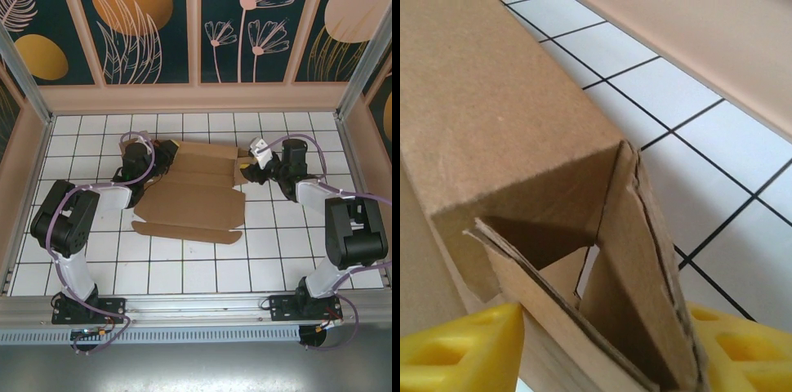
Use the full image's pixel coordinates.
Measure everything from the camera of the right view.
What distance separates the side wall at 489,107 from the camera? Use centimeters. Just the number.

8.2

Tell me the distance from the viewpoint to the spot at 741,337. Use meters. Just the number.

0.070

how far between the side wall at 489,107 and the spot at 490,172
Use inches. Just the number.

0.8

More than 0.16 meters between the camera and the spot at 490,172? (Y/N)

N

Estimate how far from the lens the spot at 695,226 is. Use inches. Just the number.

10.3

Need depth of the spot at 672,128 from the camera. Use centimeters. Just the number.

33.1

